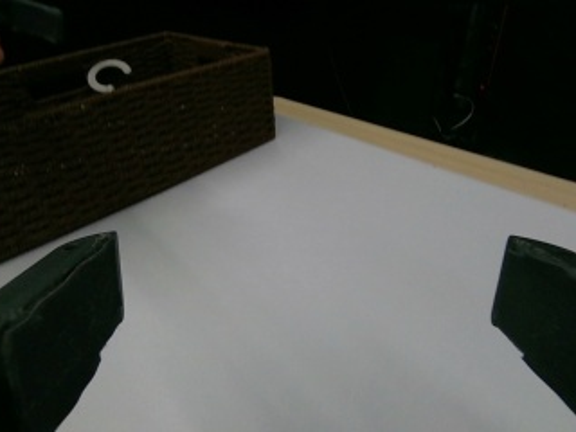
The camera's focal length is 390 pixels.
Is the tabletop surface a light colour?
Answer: Yes, the tabletop is a pale white or grey.
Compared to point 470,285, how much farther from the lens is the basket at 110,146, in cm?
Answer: 8.2 cm
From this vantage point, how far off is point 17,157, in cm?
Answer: 32.9 cm
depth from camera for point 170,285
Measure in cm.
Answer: 32.9 cm
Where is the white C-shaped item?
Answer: At the dark woven basket's rim
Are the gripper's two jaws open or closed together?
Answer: Open, spread apart
